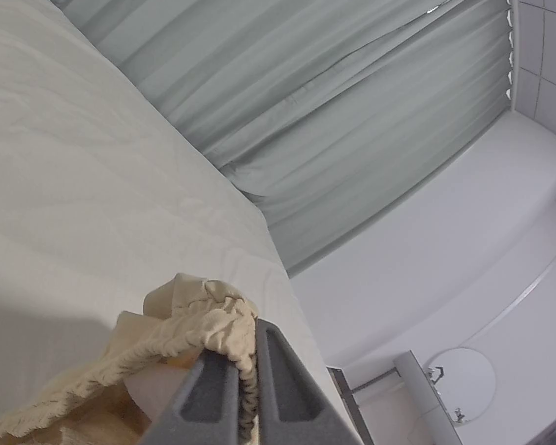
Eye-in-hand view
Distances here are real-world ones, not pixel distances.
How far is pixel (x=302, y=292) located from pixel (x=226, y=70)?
1818 mm

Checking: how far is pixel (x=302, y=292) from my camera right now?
2218 mm

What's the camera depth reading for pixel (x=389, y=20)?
1077 mm

